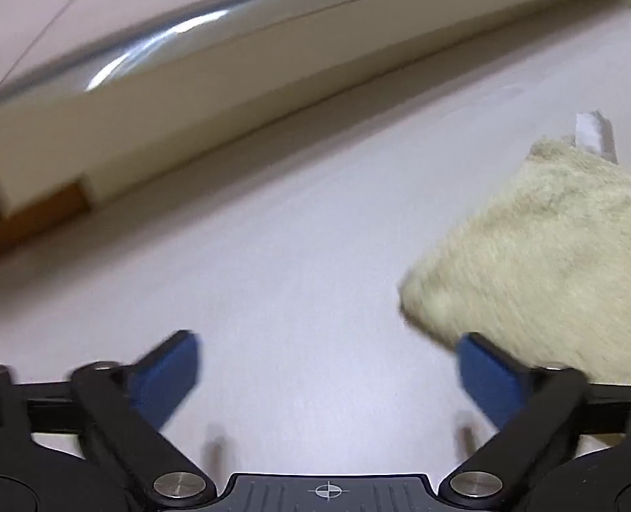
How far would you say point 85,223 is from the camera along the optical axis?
10.52 inches

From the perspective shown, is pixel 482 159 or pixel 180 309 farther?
pixel 482 159

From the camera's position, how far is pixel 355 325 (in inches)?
8.10

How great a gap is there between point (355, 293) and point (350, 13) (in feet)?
0.592

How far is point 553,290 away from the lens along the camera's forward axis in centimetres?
18.1

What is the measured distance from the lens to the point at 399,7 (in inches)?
12.12

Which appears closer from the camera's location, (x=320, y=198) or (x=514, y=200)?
(x=514, y=200)

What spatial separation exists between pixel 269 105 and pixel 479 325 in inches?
7.89

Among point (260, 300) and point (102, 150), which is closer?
point (260, 300)

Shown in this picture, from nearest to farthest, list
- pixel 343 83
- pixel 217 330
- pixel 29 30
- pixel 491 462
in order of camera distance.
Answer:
1. pixel 491 462
2. pixel 217 330
3. pixel 29 30
4. pixel 343 83

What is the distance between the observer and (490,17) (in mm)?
380

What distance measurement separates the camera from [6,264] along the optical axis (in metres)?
0.249

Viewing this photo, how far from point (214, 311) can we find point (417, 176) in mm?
130

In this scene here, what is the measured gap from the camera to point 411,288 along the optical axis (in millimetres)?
199

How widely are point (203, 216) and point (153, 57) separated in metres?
0.087

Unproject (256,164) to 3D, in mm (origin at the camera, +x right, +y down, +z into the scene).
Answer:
(-34, -53, 287)

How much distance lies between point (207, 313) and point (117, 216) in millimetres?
94

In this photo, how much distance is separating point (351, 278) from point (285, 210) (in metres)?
0.057

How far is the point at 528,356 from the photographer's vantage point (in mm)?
168

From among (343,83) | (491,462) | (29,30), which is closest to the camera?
(491,462)

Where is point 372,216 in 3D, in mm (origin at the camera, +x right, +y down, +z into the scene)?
(28, -20, 250)

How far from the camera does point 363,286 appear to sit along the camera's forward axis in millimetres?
219

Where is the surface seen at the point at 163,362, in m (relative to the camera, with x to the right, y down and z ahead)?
(-0.038, 0.028, 0.123)
